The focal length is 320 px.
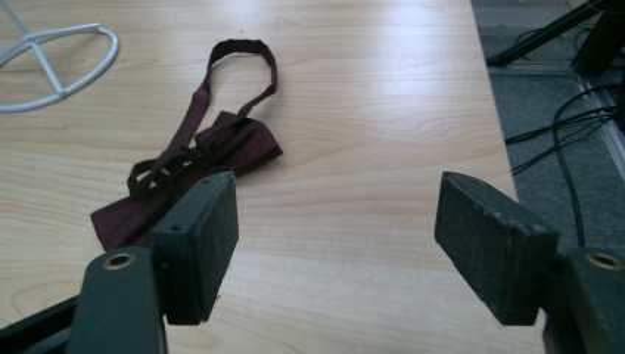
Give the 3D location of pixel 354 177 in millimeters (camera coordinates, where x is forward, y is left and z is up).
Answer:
(204, -27, -1)

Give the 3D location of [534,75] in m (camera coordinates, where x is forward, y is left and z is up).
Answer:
(1.151, -0.805, 0.364)

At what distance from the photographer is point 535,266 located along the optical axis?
0.068m

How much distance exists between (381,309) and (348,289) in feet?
0.059

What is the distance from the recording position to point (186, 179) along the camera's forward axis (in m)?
0.198

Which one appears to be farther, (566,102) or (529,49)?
(529,49)

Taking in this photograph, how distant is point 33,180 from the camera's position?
23.4 cm

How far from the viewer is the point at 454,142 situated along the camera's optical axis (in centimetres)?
21.2

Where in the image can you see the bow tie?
(195, 167)

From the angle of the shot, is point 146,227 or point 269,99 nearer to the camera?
point 146,227

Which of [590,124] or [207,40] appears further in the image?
[590,124]

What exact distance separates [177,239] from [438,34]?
0.965ft

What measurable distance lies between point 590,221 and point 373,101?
0.904m

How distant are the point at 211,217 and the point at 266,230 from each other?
0.111 m

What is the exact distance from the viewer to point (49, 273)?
187 millimetres

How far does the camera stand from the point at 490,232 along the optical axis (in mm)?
76

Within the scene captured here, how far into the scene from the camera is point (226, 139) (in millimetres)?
211

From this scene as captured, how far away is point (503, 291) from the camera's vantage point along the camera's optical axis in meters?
0.072
